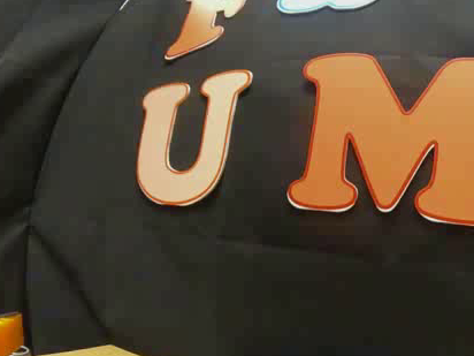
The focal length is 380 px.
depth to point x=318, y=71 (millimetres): 669
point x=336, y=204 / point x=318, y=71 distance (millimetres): 292
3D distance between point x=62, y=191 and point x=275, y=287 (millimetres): 722
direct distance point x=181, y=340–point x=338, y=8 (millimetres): 866
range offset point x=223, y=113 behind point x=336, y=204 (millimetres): 173
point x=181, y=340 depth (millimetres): 717
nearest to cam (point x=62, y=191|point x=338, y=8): point x=338, y=8
